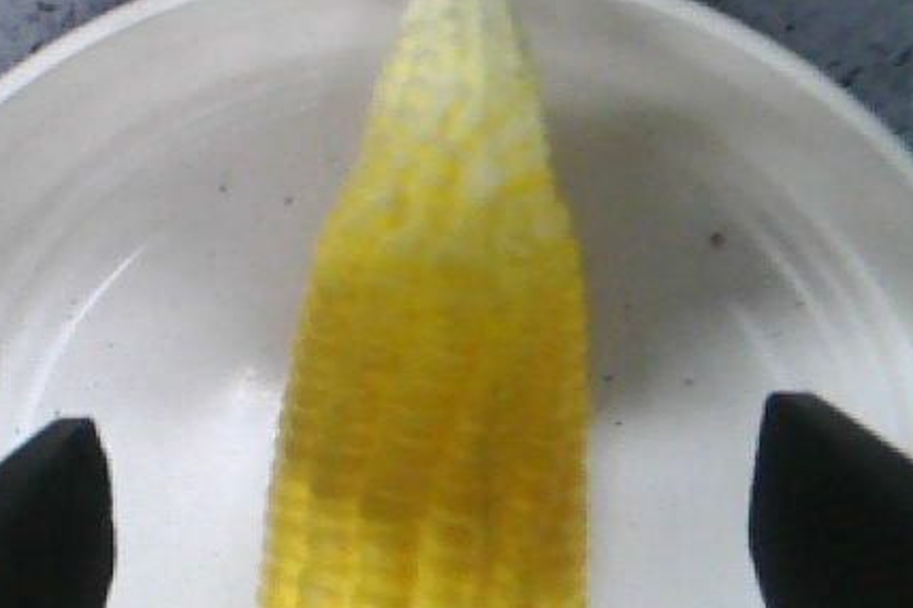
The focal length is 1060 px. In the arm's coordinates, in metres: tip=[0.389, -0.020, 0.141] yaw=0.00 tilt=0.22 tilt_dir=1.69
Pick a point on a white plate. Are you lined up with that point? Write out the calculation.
White plate: at (92, 248)
Spot straight below the gripper: (437, 434)
Error right in the image ≈ -0.055 m
Error up in the image ≈ 0.014 m
Image right, in the arm's axes = (cos(yaw), sin(yaw)) = (cos(0.00), sin(0.00)) = (1.000, 0.000)
Image up, in the arm's axes = (-sin(yaw), cos(yaw)) = (0.000, 1.000)
Move = error right × image right + error up × image up = -0.055 × (1.000, 0.000) + 0.014 × (0.000, 1.000) = (-0.055, 0.014) m
Target = tip + move = (0.389, -0.020) + (-0.055, 0.014) = (0.334, -0.006) m
Distance to move = √((-0.055)² + 0.014²) = 0.057 m
Lined up (within 0.02 m)? 0.057 ≥ 0.02, so no
